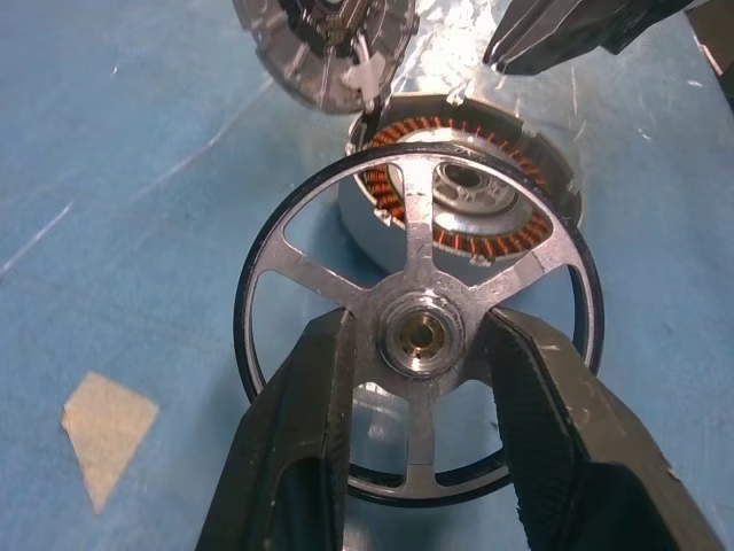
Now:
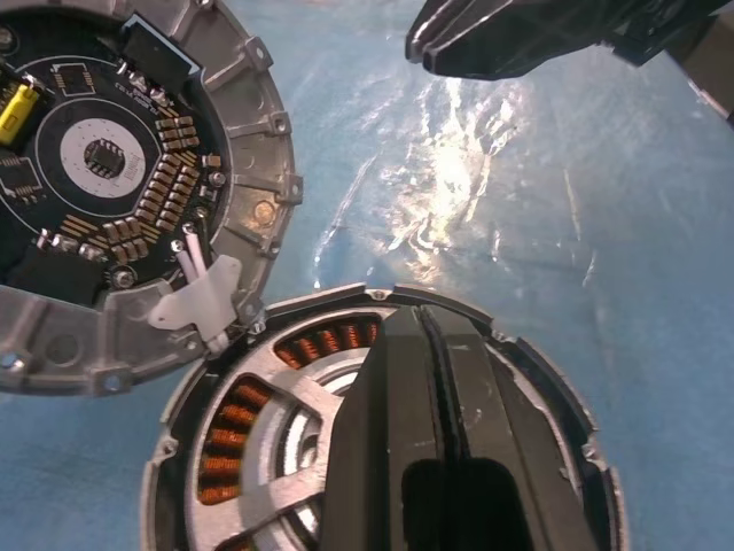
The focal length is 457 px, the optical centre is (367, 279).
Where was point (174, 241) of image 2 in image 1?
[353, 38]
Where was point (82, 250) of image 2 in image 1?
[317, 28]
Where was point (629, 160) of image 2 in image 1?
[622, 67]
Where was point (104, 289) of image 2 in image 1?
[323, 55]
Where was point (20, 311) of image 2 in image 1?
[297, 51]
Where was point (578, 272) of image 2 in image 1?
[572, 132]
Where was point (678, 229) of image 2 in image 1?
[647, 119]
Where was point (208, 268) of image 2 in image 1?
[370, 57]
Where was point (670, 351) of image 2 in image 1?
[623, 188]
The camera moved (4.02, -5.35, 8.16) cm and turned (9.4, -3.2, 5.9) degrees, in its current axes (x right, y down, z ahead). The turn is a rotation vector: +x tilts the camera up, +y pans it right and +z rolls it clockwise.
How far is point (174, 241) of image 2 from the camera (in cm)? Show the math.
Same point in image 1: (353, 38)
Lens distortion: small
Without the rotation = (353, 38) rotated by (-9.4, 3.2, -5.9) degrees = (359, 128)
Disparity in x = 359 - 174 = 185 px
Pixels from centre = 359 - 367 = -8 px
Depth = (focal length * move right - pixels from centre * move ahead) / disparity = (457 * 4.02 - (-8) * 8.16) / 185 = (1837.14 - (-65.28)) / 185 = 1902.42 / 185 = 10.3 cm
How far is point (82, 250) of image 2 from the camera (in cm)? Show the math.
Same point in image 1: (317, 28)
Lens distortion: small
Without the rotation = (317, 28) rotated by (-9.4, 3.2, -5.9) degrees = (325, 124)
Disparity in x = 325 - 82 = 243 px
Pixels from centre = 325 - 367 = -42 px
Depth = (focal length * move right - pixels from centre * move ahead) / disparity = (457 * 4.02 - (-42) * 8.16) / 243 = (1837.14 - (-342.72)) / 243 = 2179.86 / 243 = 9.0 cm
